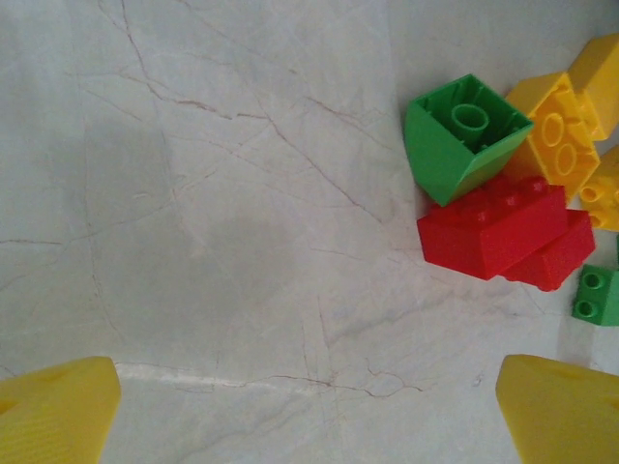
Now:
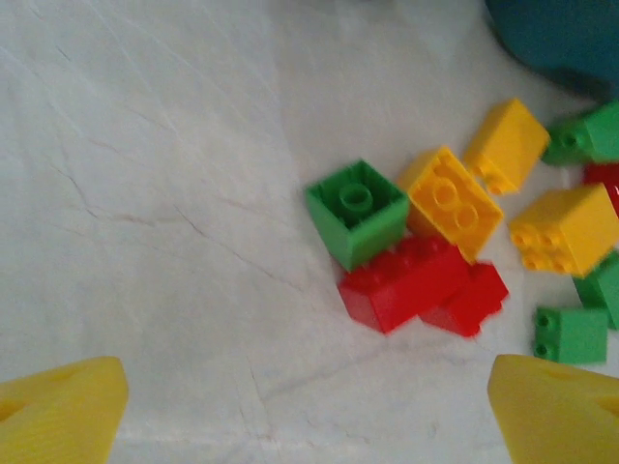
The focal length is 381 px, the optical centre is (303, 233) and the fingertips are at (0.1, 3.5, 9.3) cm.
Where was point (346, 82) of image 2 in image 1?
out of view
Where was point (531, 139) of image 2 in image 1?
out of view
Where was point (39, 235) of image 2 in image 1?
[81, 110]
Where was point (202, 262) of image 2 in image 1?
[280, 174]
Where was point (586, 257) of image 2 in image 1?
out of view
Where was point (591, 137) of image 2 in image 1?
out of view
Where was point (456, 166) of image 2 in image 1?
[566, 100]
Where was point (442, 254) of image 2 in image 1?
[548, 196]
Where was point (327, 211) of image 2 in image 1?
[441, 128]
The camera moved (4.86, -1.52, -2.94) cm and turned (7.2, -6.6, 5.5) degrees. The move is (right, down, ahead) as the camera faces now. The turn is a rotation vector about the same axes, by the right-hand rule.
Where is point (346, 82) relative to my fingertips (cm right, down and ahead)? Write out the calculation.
Match in image 1: out of view, so can't triangulate
Estimated depth ~ 18.0 cm
Right of the camera = (x - centre x) * depth / focal length = (346 - 303) * 18.0 / 381 = 2.0 cm
Down from the camera = (y - centre y) * depth / focal length = (82 - 233) * 18.0 / 381 = -7.1 cm
Offset = (right, down, depth) - fingertips = (2.0, -7.1, 18.0) - (0.1, 3.5, 9.3) = (1.9, -10.6, 8.7) cm
If I closed now, would that point be between the fingertips? no
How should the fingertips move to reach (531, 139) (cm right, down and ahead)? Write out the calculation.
Match in image 1: out of view, so can't triangulate
Estimated depth ~ 19.8 cm
Right of the camera ~ 12.0 cm
Down from the camera ~ -4.9 cm
Offset = (right, down, depth) - fingertips = (12.0, -4.9, 19.8) - (0.1, 3.5, 9.3) = (11.9, -8.4, 10.5) cm
If I closed now, would that point be between the fingertips? no
